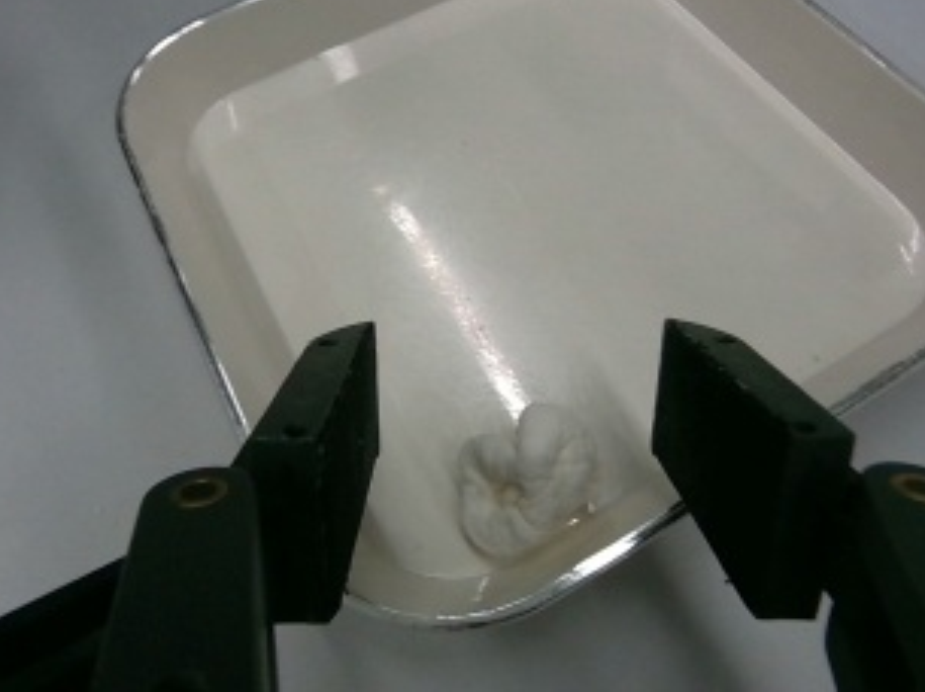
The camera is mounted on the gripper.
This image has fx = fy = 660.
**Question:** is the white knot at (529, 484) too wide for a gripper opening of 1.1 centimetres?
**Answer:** Yes.

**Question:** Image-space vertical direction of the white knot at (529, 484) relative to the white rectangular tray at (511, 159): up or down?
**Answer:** Down.

